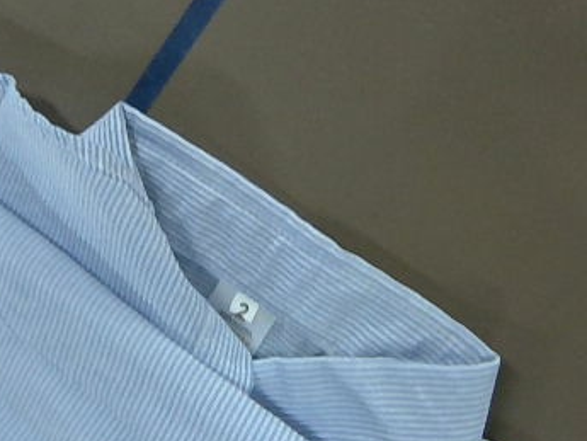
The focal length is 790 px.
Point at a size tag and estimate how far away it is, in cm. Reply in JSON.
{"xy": [249, 320], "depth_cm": 29.4}
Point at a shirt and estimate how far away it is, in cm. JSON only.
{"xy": [14, 329], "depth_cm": 31.7}
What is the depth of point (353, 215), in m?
0.282
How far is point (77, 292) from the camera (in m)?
0.302
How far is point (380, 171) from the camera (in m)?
0.277
